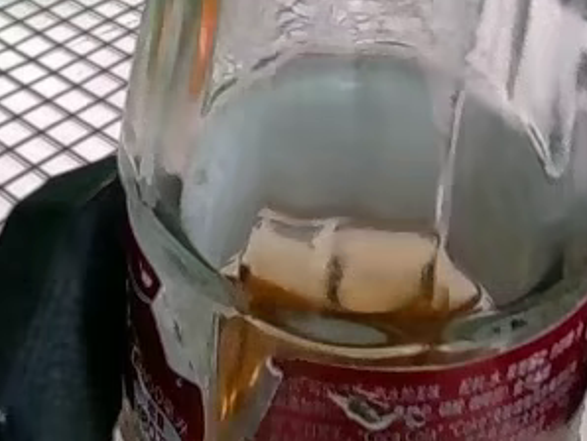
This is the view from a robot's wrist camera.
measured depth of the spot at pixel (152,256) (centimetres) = 7.1
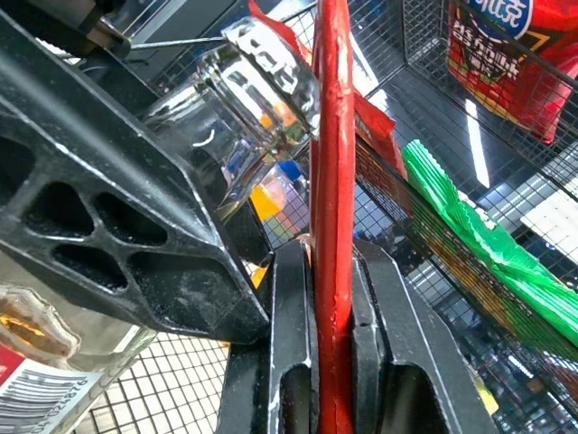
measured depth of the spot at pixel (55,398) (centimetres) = 9.0
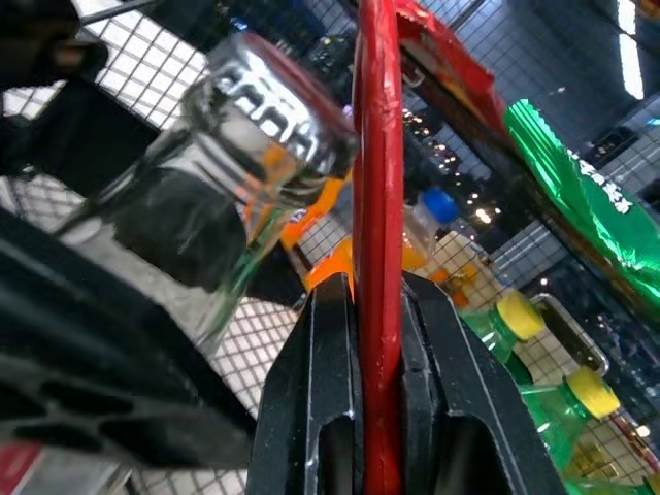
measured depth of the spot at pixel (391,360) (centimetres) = 6.1
